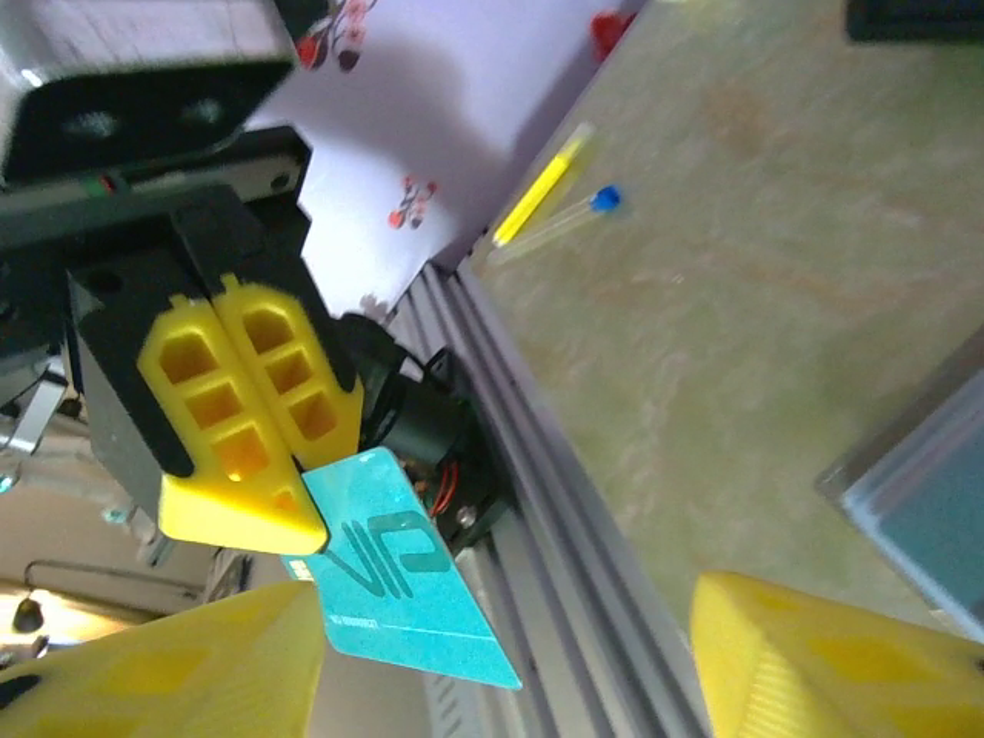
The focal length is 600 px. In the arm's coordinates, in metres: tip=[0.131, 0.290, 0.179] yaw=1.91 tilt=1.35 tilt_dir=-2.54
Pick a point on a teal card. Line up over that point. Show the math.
Teal card: at (397, 603)
Where the gripper would land: below the picture
Offset right in the picture ≈ -0.044 m
Offset up in the picture ≈ 0.018 m
Picture right, in the arm's axes = (cos(yaw), sin(yaw)) = (cos(1.91), sin(1.91)) = (-0.333, 0.943)
Picture up, in the arm's axes = (-sin(yaw), cos(yaw)) = (-0.943, -0.333)
Move = offset right × picture right + offset up × picture up = -0.044 × (-0.333, 0.943) + 0.018 × (-0.943, -0.333) = (-0.002, -0.047) m
New position = tip + move = (0.131, 0.290) + (-0.002, -0.047) = (0.129, 0.243) m
Length of the move = √((-0.002)² + (-0.047)²) = 0.047 m
Lined up already (within 0.02 m)? 0.047 ≥ 0.02, so no
